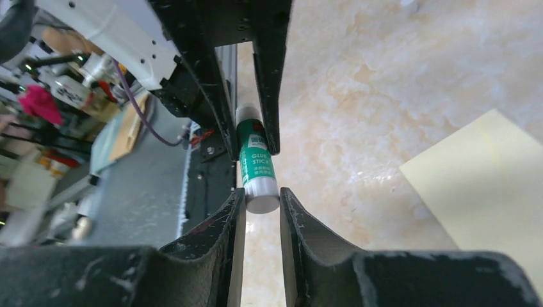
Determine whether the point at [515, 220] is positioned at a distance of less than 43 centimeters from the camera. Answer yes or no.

yes

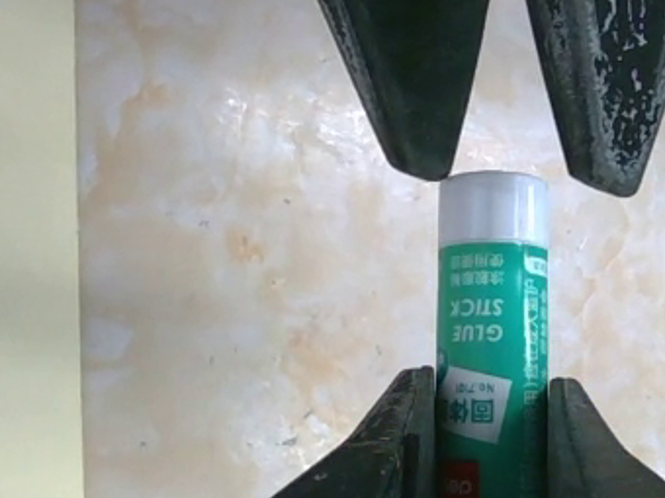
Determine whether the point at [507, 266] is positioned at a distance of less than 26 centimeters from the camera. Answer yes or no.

yes

